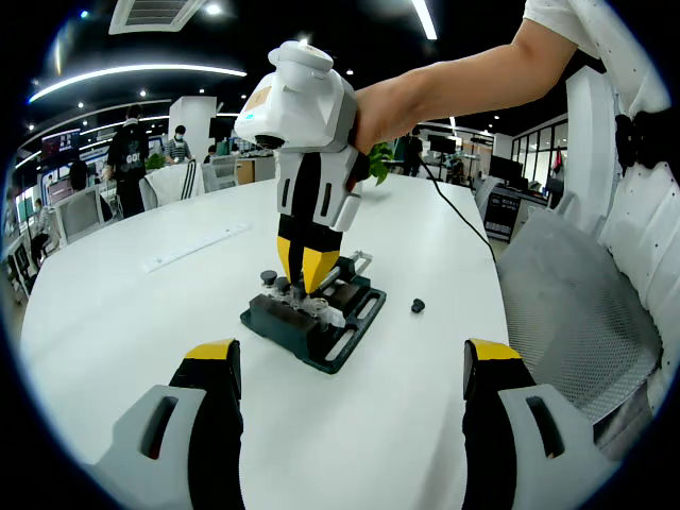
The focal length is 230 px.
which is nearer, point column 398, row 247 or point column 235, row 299 point column 235, row 299
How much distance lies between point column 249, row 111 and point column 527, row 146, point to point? 6472 mm
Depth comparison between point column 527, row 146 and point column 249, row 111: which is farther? point column 527, row 146
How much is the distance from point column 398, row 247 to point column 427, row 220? 257 mm
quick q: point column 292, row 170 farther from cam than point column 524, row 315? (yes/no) no
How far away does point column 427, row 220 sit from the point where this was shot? 678 mm
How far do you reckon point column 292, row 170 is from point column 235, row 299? 202 mm
